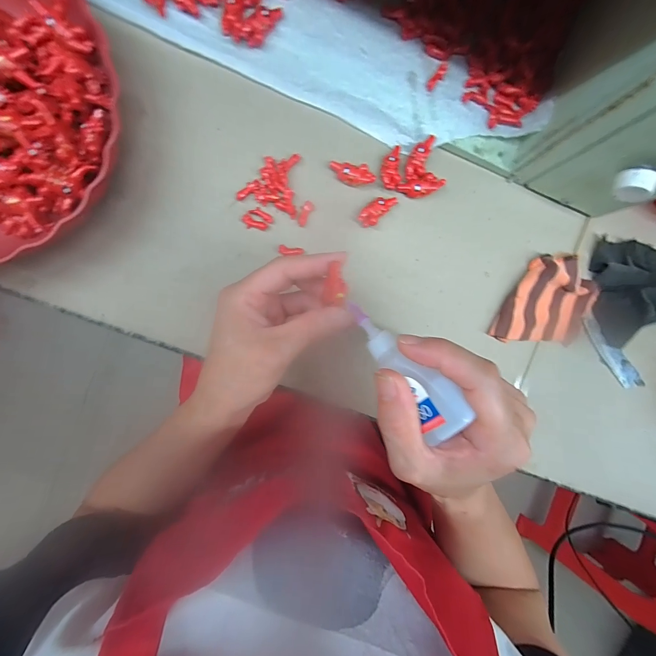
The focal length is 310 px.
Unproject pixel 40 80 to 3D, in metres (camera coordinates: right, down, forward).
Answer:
(-0.209, -0.180, 0.227)

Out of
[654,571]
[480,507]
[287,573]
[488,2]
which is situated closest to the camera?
[287,573]

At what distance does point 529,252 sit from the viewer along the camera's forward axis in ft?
1.043

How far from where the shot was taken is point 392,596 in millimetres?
196

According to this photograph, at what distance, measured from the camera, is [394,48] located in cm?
27.9

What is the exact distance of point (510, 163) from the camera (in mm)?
296

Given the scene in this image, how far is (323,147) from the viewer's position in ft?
0.962

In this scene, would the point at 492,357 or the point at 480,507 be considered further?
the point at 492,357

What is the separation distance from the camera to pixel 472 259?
313 mm

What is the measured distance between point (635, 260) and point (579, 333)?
9.3 cm

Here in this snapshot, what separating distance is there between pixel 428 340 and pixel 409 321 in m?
0.164

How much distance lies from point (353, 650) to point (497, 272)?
0.316 meters

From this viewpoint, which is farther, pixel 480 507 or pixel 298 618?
pixel 480 507

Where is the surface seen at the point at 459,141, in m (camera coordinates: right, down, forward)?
(0.123, -0.175, 0.292)

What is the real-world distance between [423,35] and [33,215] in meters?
0.359

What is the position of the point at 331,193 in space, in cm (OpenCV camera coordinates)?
(0.3, -12.6, 29.4)

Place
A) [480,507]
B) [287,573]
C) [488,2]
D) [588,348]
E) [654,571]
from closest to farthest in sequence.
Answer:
[287,573] < [480,507] < [488,2] < [588,348] < [654,571]

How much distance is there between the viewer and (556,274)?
303 mm

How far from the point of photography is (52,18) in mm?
228

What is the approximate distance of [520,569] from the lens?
0.267 meters

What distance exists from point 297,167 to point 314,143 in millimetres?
28

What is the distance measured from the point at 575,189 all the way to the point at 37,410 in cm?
179.4

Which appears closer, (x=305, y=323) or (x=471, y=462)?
(x=471, y=462)
